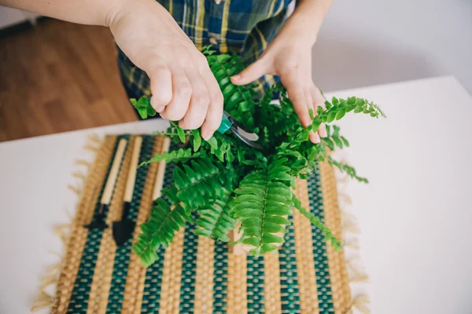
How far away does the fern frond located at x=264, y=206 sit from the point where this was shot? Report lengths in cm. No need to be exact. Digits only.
42
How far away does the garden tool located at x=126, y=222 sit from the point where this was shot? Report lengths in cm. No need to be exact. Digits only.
61
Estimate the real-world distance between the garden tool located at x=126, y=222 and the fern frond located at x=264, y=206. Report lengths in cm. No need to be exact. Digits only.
30
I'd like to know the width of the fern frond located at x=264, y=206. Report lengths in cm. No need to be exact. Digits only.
7
